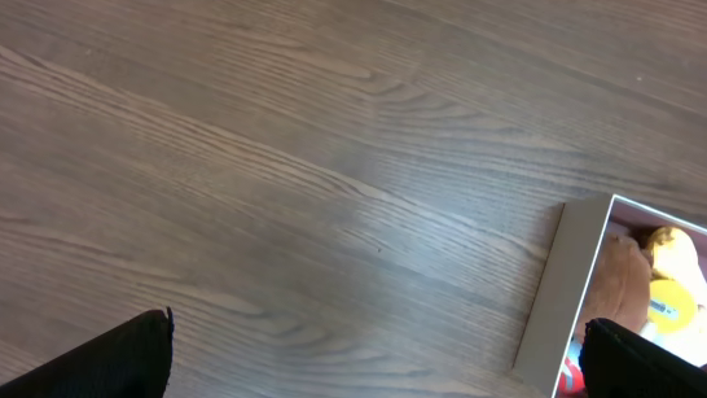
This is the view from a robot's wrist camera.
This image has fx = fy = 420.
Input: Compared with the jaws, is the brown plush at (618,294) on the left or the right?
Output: right
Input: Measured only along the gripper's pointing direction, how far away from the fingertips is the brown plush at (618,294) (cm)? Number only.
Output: 22.6
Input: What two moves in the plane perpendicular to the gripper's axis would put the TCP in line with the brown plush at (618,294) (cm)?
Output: right by 21.6, down by 18.4
